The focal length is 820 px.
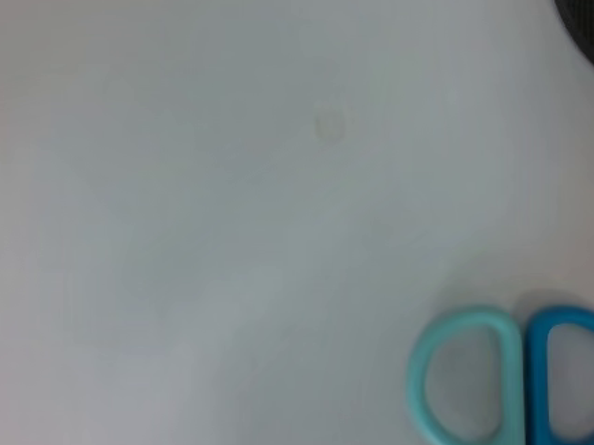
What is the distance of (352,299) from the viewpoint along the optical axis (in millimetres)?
193

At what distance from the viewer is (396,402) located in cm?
19.1

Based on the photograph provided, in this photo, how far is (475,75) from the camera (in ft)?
0.644

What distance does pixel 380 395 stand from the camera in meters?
0.191

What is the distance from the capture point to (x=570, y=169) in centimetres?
19.3

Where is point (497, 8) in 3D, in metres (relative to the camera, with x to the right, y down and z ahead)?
(0.048, -0.051, 0.197)

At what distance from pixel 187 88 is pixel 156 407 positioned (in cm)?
7.6

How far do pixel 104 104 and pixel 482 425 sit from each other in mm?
117

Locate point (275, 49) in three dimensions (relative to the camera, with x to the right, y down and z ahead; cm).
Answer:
(-0.5, -4.2, 19.9)

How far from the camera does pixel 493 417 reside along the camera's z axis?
19.0 centimetres

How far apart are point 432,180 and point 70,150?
87 millimetres

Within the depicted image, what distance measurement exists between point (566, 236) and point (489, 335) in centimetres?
2.9

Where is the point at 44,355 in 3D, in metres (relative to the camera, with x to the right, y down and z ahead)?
(-0.059, 0.031, 0.196)

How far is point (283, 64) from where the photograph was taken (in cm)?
19.9

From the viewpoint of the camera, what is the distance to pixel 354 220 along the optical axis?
195 millimetres

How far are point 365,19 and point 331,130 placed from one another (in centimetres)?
2.8

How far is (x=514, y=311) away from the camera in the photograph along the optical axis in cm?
19.1

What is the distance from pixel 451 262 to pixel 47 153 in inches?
3.92
